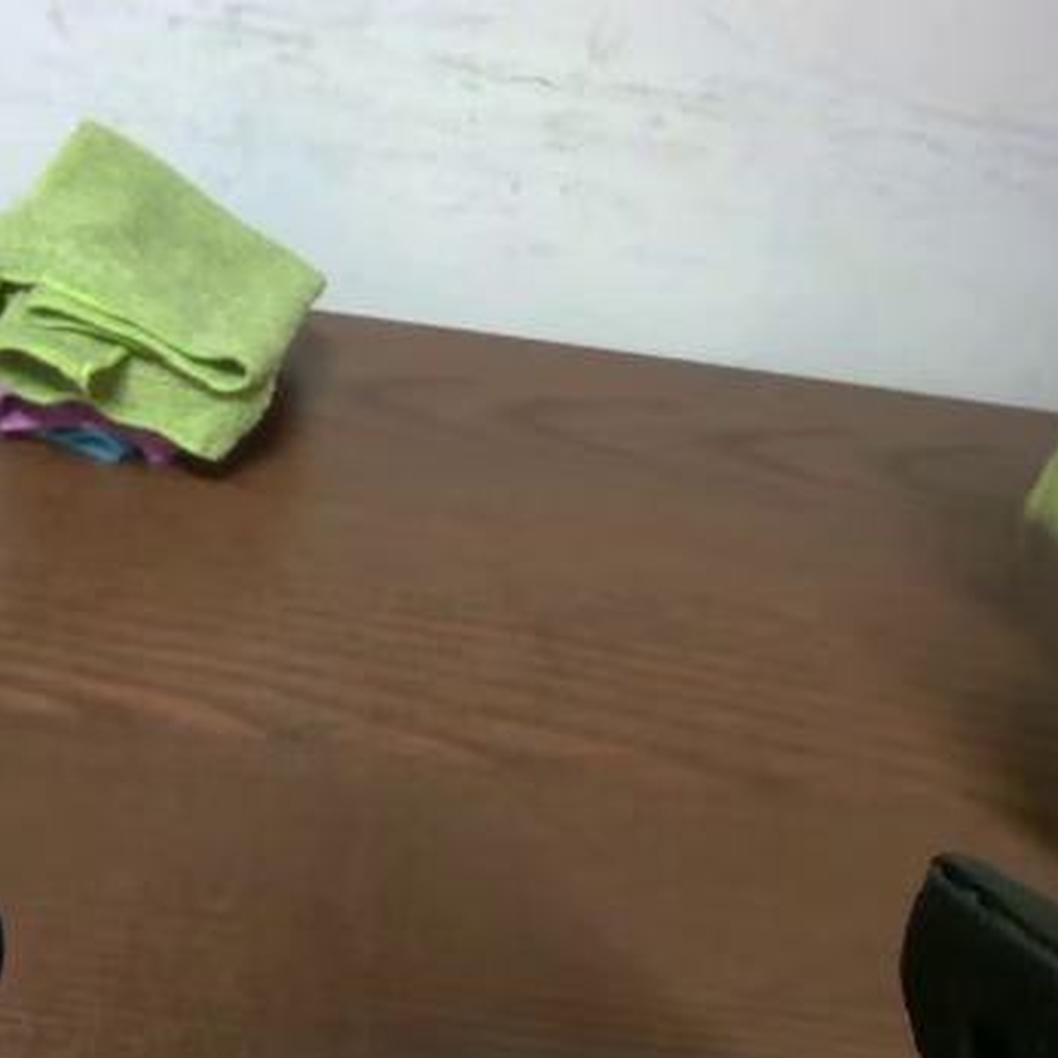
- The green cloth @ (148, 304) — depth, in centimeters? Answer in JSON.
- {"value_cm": 40.6}
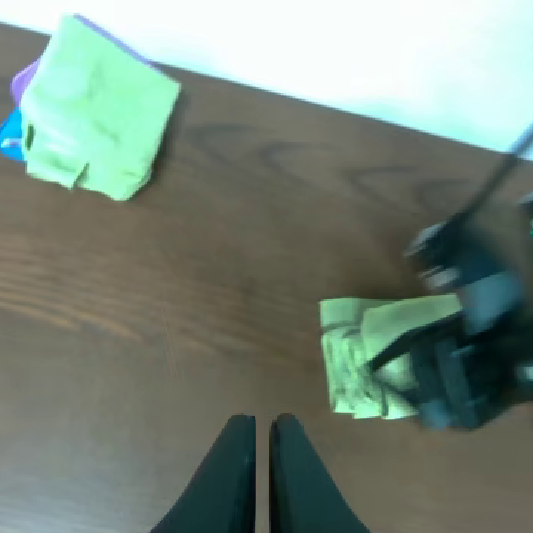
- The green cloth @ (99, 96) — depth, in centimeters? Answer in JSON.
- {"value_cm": 46.1}
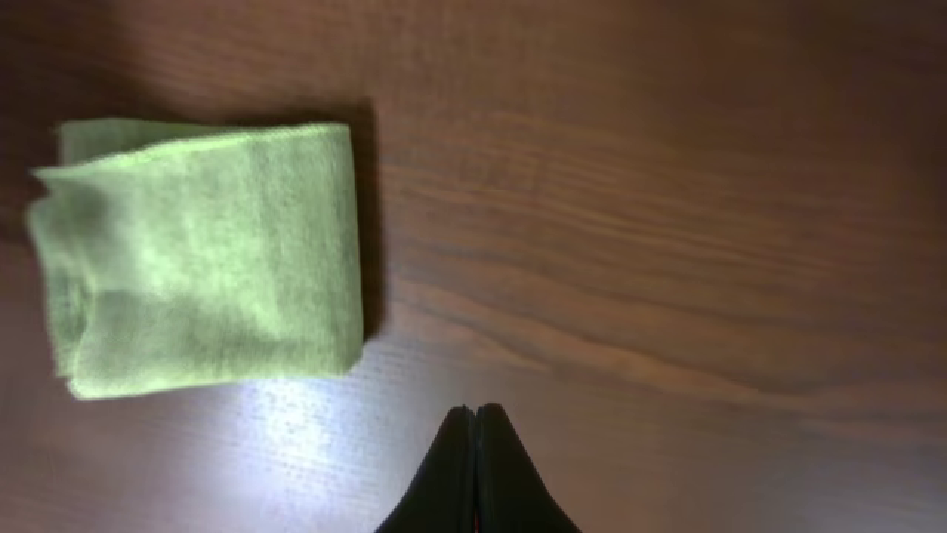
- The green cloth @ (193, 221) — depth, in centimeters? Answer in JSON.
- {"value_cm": 22.2}
